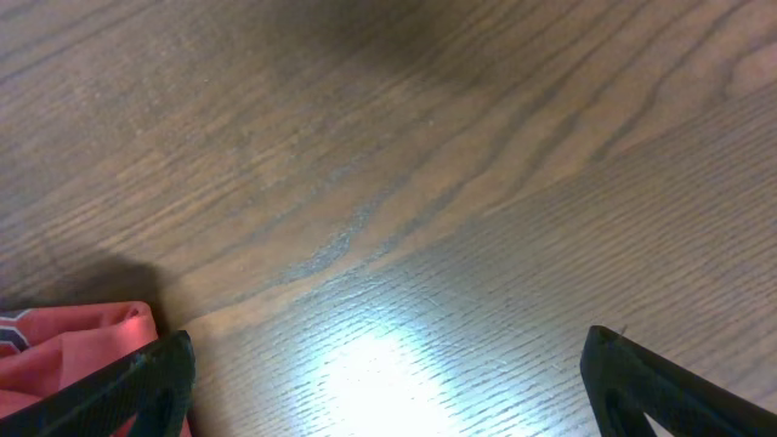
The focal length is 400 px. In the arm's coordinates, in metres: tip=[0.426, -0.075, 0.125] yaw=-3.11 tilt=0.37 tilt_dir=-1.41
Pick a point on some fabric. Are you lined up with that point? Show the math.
Fabric: pixel (61, 341)
Spot straight below the gripper: (397, 262)
Gap right in the picture ≈ -0.198 m
Gap up in the picture ≈ -0.048 m
Picture right, in the arm's axes = (cos(yaw), sin(yaw)) = (cos(-3.11), sin(-3.11)) = (-1.000, -0.032)
Picture up, in the arm's axes = (-sin(yaw), cos(yaw)) = (0.032, -1.000)
Move = gap right × picture right + gap up × picture up = -0.198 × (-1.000, -0.032) + (-0.048) × (0.032, -1.000) = (0.196, 0.054) m
New position = tip + move = (0.426, -0.075) + (0.196, 0.054) = (0.622, -0.021) m
Length of the move = √(0.196² + 0.054²) = 0.203 m
Lined up (within 0.02 m)? 0.203 ≥ 0.02, so no
